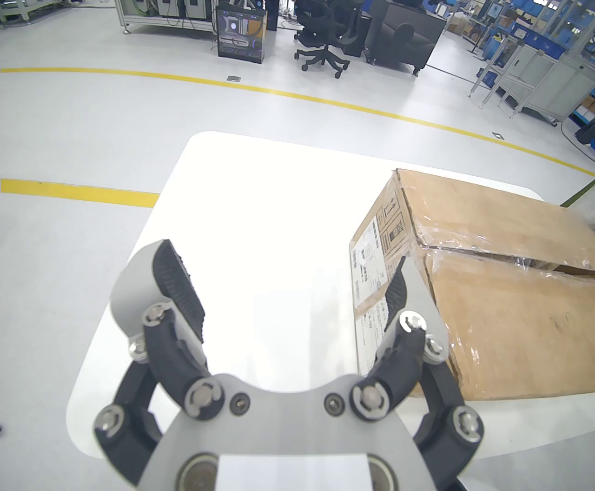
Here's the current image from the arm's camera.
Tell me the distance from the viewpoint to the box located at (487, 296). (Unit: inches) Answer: about 7.4in
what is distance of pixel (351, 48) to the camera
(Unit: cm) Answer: about 293.5cm
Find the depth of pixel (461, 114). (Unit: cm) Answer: about 251.5cm
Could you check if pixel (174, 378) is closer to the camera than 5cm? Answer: no
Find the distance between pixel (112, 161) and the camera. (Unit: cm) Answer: about 123.5cm
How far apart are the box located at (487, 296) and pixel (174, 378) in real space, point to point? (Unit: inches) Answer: about 9.7in
